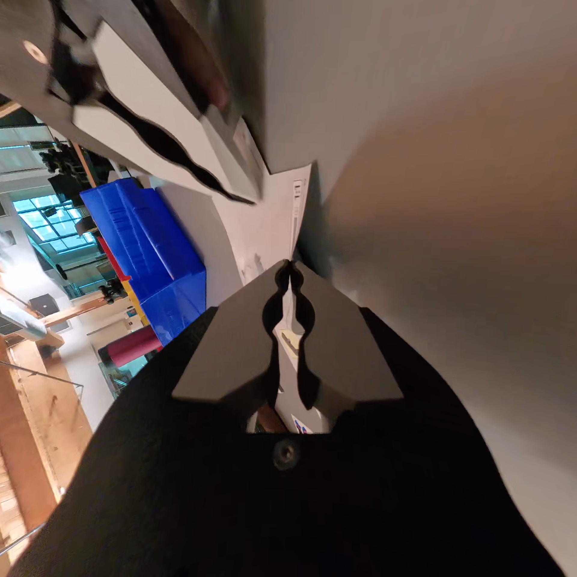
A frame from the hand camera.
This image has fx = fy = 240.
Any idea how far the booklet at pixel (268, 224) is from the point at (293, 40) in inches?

3.8 inches

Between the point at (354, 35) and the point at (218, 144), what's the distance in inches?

2.9 inches

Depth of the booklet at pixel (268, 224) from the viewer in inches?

7.1 inches

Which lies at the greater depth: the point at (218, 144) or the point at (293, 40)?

The point at (218, 144)

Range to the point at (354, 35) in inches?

3.4 inches

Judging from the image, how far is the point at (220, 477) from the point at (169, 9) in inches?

6.6 inches

